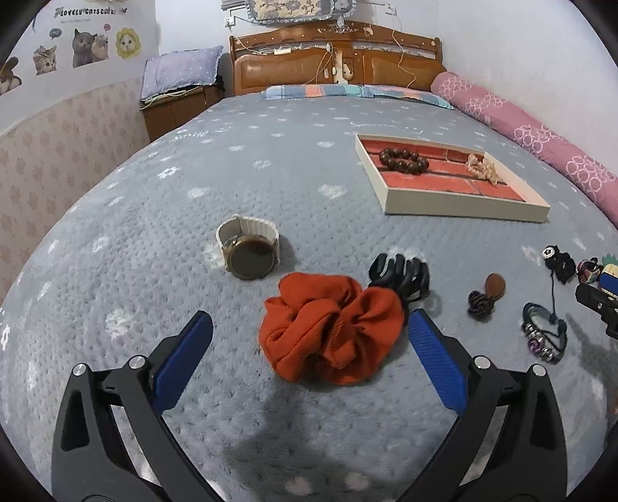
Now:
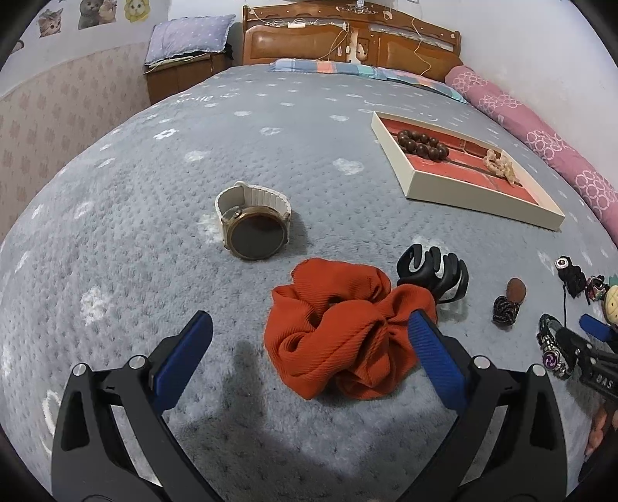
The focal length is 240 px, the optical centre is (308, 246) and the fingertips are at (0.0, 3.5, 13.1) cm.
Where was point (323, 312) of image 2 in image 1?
[299, 311]
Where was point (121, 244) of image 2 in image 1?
[138, 272]
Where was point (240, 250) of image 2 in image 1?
[240, 271]
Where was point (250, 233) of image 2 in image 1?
[248, 257]
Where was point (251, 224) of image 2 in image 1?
[247, 249]
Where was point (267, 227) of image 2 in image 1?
[262, 251]
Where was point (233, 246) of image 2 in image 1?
[234, 268]
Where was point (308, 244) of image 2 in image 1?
[296, 262]
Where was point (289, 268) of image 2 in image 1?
[280, 284]
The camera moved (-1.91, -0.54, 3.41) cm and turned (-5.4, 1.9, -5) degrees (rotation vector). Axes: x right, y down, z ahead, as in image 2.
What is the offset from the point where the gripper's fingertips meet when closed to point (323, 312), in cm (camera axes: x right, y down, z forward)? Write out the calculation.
Same point in image 1: (299, 311)
Lens distortion: small
Corrected for the turn = (299, 311) rotated by (5.4, -1.9, 5) degrees = (287, 286)
Shift in x = 287 - 323 = -36 px
Pixels from centre = 287 - 308 = -21 px
Depth = (focal length * move right - pixels from centre * move ahead) / shift = (240 * (-1.91) - (-21) * 3.41) / (-36) = (-458.4 - (-71.61)) / (-36) = -386.79 / (-36) = 10.7 cm
Right of the camera = (x - centre x) * depth / focal length = (323 - 308) * 10.7 / 240 = 0.7 cm
Down from the camera = (y - centre y) * depth / focal length = (312 - 246) * 10.7 / 240 = 2.9 cm
From the fingertips = (right, down, depth) - fingertips = (0.7, 2.9, 10.7) - (0.0, 3.5, 13.1) = (0.7, -0.6, -2.4) cm
If I closed now, would that point be between the fingertips? maybe
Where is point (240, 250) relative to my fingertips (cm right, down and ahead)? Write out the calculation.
Same point in image 1: (240, 271)
Lens distortion: too large to triangulate
Estimated depth ≈ 16.4 cm
Right of the camera ≈ -4.8 cm
Down from the camera ≈ 0.3 cm
From the fingertips = (right, down, depth) - fingertips = (-4.8, 0.3, 16.4) - (0.0, 3.5, 13.1) = (-4.8, -3.2, 3.3) cm
If I closed now, would that point be between the fingertips? no
